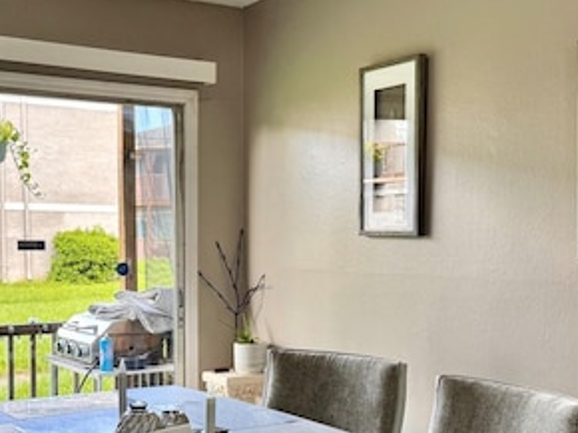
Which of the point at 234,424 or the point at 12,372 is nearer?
the point at 234,424

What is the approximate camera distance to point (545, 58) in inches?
111

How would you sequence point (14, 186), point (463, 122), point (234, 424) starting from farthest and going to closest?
point (14, 186) → point (463, 122) → point (234, 424)

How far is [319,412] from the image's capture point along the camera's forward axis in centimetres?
293

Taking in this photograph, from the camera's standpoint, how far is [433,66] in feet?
10.7

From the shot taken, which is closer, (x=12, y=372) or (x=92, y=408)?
(x=92, y=408)

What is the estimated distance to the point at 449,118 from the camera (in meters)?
3.18

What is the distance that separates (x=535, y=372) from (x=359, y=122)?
1283 mm

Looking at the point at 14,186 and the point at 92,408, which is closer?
the point at 92,408

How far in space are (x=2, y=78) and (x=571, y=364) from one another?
8.35 feet

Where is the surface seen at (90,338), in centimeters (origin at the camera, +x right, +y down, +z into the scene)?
(-92, 56, 396)

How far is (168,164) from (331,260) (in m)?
0.99

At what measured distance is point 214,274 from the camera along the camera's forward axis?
13.9ft

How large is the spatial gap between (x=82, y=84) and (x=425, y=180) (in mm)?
1638

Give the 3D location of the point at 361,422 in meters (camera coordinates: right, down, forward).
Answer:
(0.23, 0.66, 2.79)

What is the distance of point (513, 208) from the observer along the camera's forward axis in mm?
2912

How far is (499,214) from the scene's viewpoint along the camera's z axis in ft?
9.73

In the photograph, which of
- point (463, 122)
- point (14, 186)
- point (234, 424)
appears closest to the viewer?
point (234, 424)

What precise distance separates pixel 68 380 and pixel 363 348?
1421mm

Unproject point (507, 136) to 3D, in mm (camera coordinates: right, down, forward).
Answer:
(719, -259, 2949)

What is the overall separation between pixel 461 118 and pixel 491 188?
0.29 metres

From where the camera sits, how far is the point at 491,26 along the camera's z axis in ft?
9.94

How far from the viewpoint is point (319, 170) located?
12.5 feet
